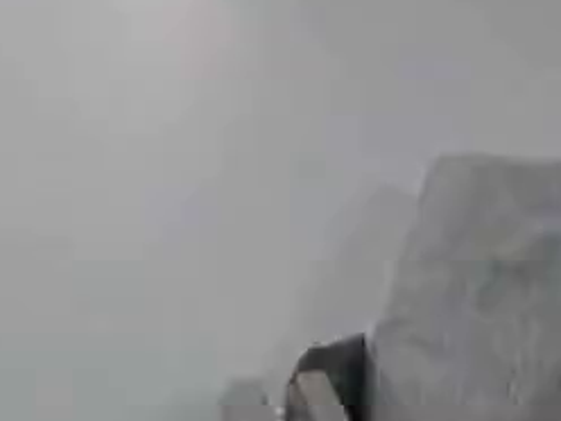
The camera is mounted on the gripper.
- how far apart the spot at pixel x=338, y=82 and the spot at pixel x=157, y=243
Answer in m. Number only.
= 0.141
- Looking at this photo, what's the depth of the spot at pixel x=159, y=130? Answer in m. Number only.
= 0.308
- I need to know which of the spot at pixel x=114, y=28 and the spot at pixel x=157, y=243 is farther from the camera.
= spot at pixel x=114, y=28
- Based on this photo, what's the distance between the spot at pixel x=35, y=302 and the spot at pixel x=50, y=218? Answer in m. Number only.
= 0.036
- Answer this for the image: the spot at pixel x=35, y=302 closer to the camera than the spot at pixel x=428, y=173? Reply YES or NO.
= YES
